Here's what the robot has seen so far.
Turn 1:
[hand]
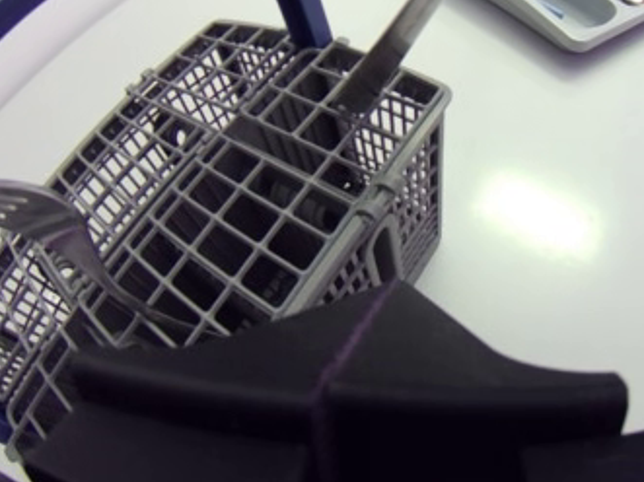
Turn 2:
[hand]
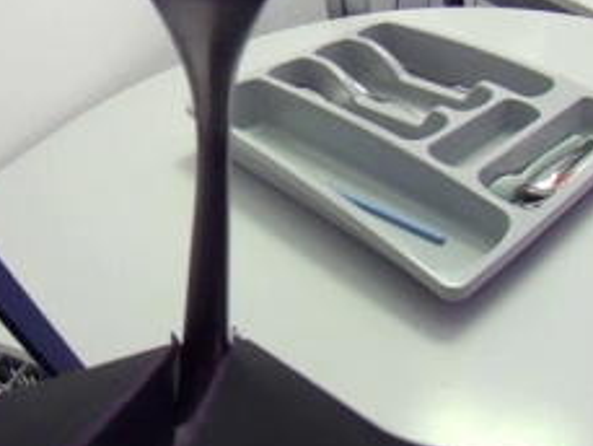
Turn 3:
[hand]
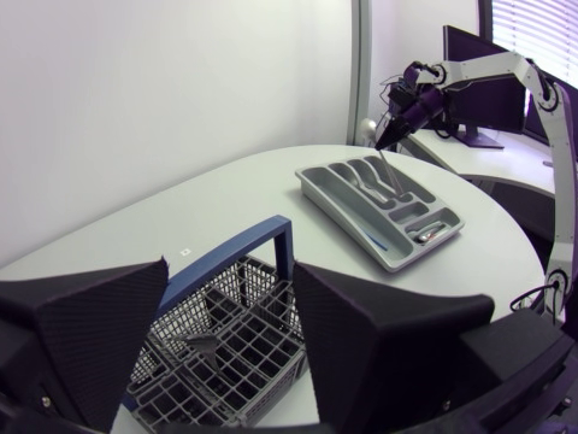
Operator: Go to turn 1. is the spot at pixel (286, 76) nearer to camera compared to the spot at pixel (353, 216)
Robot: Nope.
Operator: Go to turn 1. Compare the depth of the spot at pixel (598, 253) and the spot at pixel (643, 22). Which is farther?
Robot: The spot at pixel (643, 22).
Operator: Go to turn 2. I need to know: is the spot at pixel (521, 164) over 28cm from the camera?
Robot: Yep.
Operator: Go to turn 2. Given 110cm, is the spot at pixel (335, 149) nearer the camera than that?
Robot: Yep.
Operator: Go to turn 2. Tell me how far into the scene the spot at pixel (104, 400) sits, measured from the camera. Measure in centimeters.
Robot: About 6.6cm.
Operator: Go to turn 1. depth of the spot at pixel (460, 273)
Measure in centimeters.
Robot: About 24.8cm.
